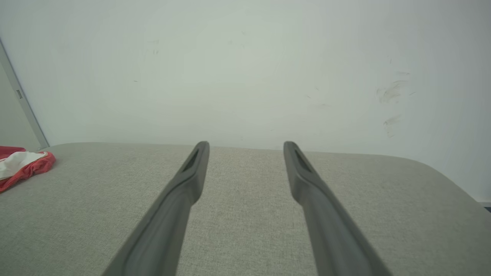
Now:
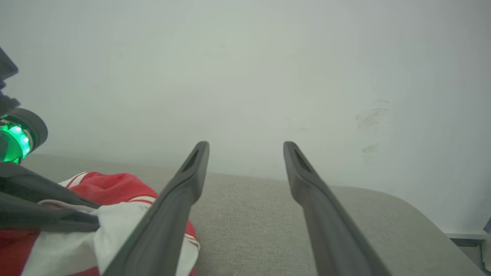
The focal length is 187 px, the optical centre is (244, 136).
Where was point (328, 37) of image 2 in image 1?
[346, 16]
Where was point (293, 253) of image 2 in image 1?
hidden
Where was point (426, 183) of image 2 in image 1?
[450, 152]
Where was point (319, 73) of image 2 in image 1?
[338, 50]
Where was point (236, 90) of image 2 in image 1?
[260, 74]
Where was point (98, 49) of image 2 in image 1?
[136, 47]
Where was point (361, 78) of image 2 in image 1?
[380, 52]
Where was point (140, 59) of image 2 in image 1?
[174, 53]
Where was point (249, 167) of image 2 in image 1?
[275, 145]
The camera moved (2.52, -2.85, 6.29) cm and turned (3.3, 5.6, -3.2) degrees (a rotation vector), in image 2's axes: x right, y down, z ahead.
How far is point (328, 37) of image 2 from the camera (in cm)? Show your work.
Match in image 1: (346, 16)
Lens distortion: small
With the camera's turn undone = (346, 16) rotated by (-3.3, -5.6, 3.2) degrees = (326, 41)
Disparity in y = 41 − 37 = 4 px, too small to triangulate
Depth ≈ 47.3 cm
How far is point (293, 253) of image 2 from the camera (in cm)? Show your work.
Match in image 1: hidden, so can't triangulate
Depth ≈ 24.1 cm
